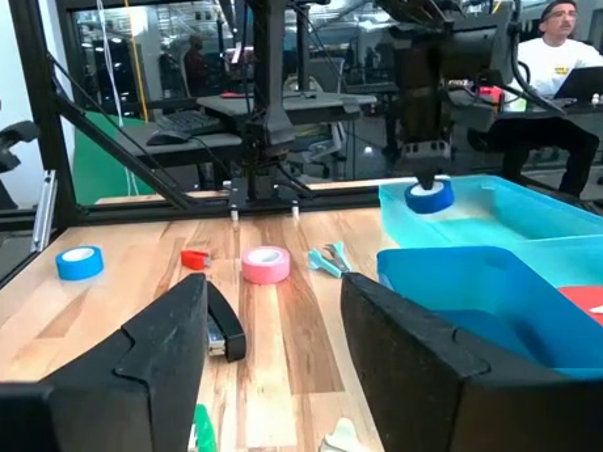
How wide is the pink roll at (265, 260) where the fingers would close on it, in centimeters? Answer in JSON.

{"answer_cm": 5.7}

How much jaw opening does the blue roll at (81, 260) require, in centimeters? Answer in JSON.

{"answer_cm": 5.9}

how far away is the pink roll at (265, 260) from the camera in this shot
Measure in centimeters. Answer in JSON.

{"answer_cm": 53.9}

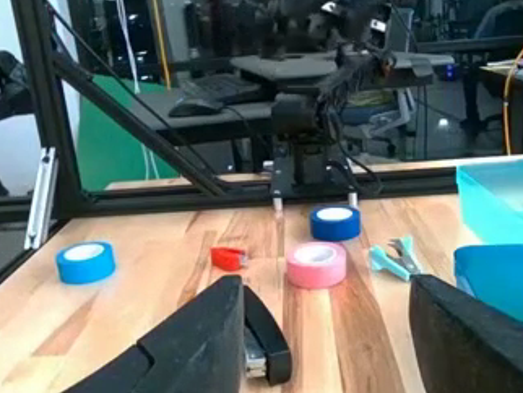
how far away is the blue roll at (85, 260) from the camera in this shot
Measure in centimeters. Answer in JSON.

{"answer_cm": 56.0}

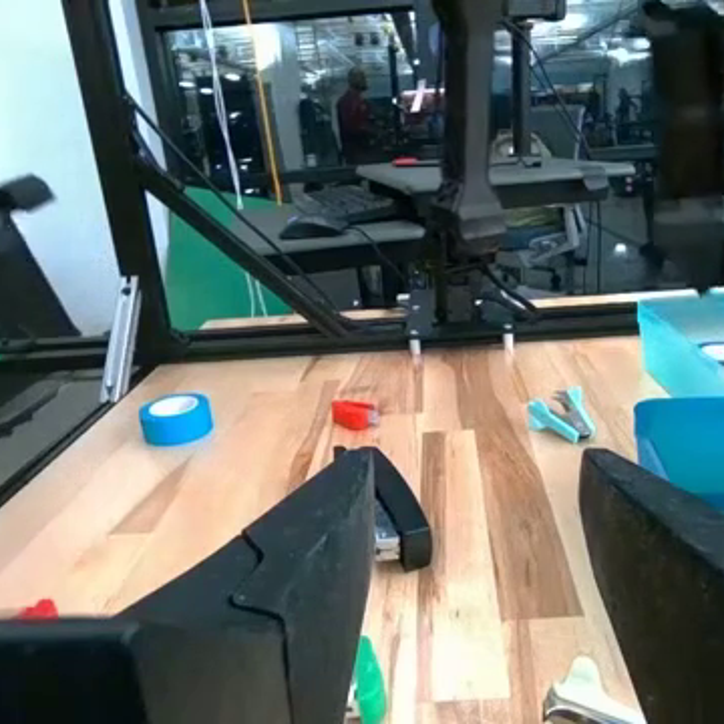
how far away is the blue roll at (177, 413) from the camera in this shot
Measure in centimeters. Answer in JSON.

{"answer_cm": 56.2}

